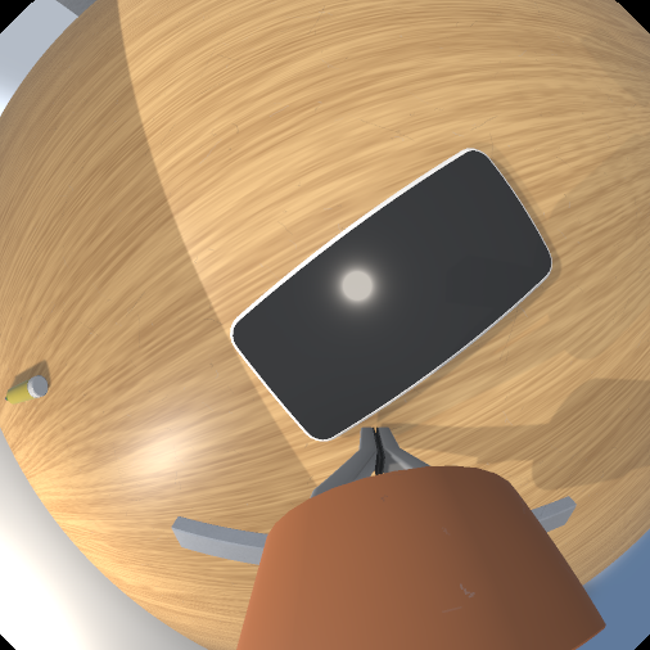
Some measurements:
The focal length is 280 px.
depth of the phone located at column 393, row 296
Report lengths in centimeters. 10.6 centimeters
From this vantage point, how far off is the marker located at column 27, row 389 (centimeters)? 13.2 centimeters
i need the depth for the point at column 269, row 131
Report lengths in centimeters. 10.7 centimeters
Which sits further from the lens, the point at column 199, row 610 or the point at column 522, row 159? the point at column 199, row 610
Camera distance of the point at column 438, row 80 (centimeters)? 9.4 centimeters
What depth would a depth sensor at the camera report for the point at column 129, row 166 (centimeters)? 11.5 centimeters
distance from the marker located at column 27, row 389 to the phone located at column 393, row 296 (centimeters)? 29.2 centimeters
